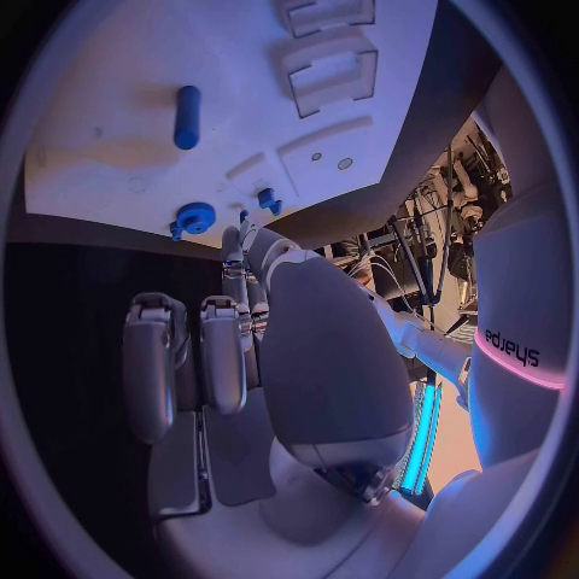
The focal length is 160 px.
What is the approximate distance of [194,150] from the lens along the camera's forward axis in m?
0.12

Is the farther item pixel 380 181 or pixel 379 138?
pixel 380 181

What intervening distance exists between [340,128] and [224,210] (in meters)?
0.19

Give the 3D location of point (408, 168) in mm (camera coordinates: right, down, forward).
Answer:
(238, -187, 227)

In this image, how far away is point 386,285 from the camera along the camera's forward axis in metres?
1.29

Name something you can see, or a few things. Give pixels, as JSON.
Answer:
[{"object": "blue peg", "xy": [186, 116]}]

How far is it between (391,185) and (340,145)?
0.707ft

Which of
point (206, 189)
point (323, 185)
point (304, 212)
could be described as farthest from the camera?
point (304, 212)

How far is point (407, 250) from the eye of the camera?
0.57m

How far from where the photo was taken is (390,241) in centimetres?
121.8

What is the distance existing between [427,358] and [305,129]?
0.55m

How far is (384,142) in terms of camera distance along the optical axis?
0.17 meters

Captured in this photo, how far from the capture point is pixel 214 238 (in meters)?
0.32

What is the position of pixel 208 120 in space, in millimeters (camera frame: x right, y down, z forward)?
(-65, -114, 99)

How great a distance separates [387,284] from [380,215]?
103.0 cm

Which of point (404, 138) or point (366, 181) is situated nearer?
point (404, 138)

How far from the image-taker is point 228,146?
0.13 m

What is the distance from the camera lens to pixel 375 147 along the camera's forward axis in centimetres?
17.4
